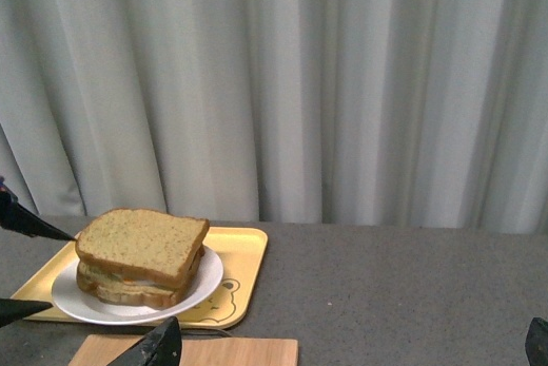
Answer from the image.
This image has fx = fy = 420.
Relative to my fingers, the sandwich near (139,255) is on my left.
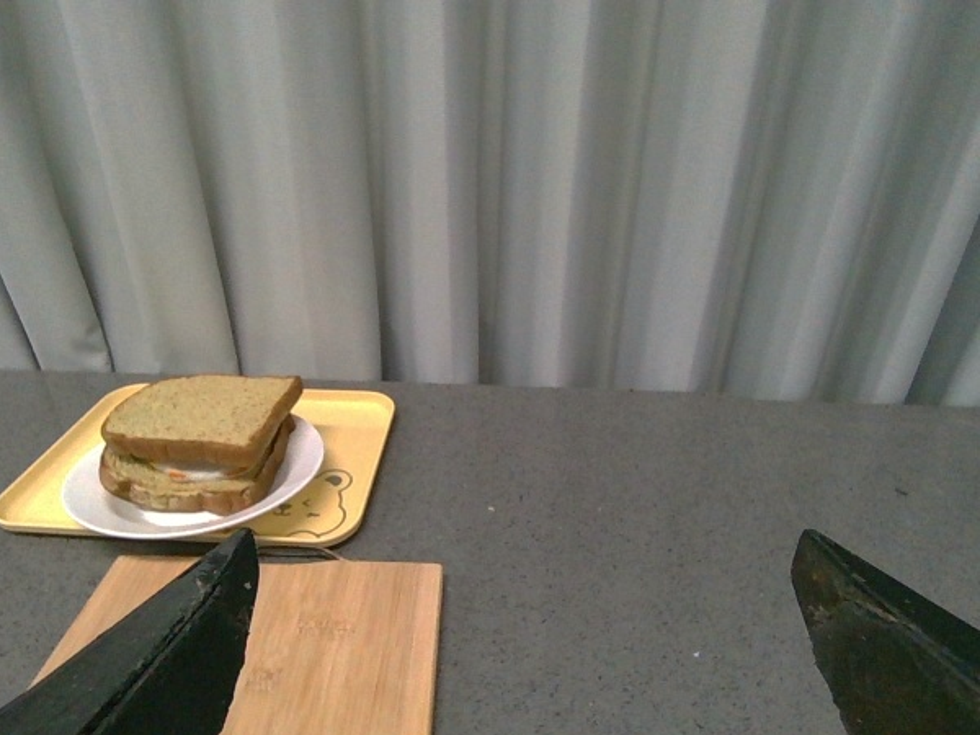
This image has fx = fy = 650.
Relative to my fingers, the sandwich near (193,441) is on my left.
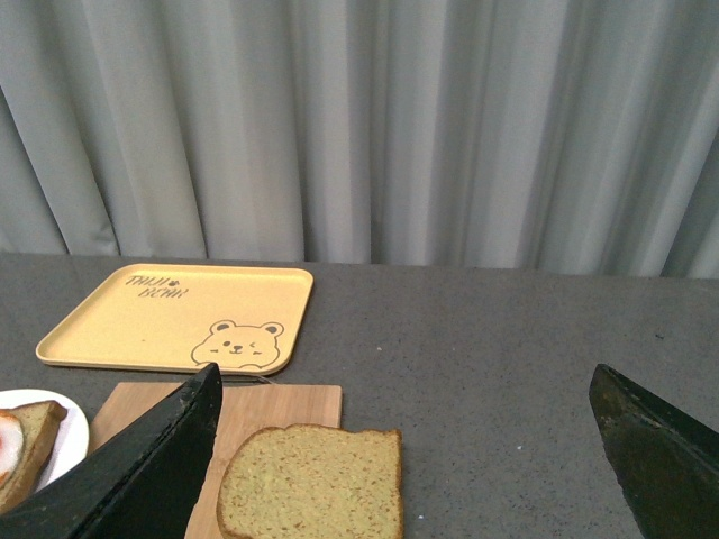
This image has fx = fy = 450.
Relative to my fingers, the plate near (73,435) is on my left.
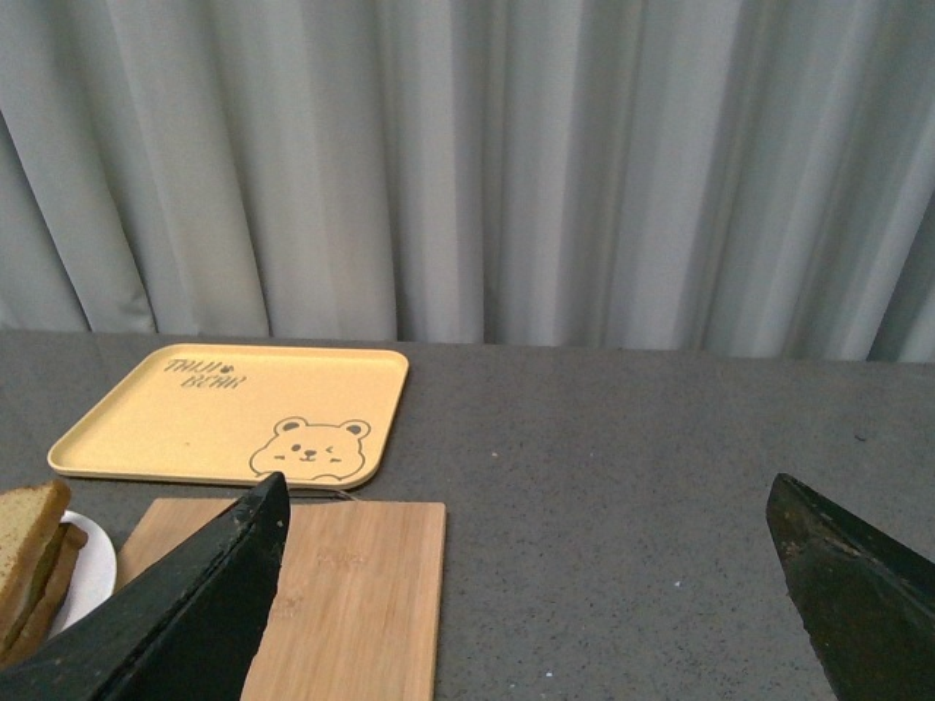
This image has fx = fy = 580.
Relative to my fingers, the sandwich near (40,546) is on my left.
